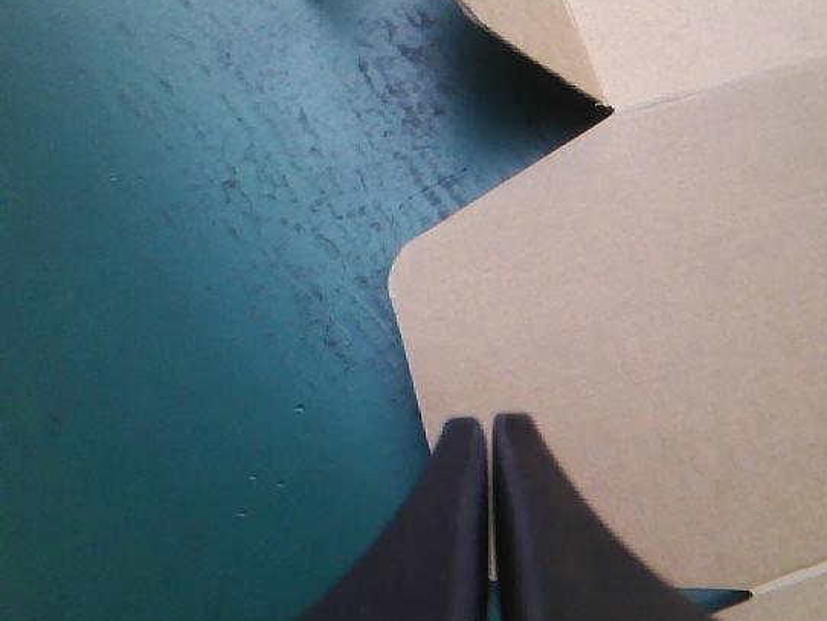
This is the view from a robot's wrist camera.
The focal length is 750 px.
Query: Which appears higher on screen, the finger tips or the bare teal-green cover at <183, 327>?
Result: The bare teal-green cover at <183, 327>
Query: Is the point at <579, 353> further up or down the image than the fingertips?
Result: Up
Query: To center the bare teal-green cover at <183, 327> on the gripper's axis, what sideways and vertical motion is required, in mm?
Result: Left by 114 millimetres, then down by 50 millimetres
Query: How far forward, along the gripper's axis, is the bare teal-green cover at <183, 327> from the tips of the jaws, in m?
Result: 0.164 metres
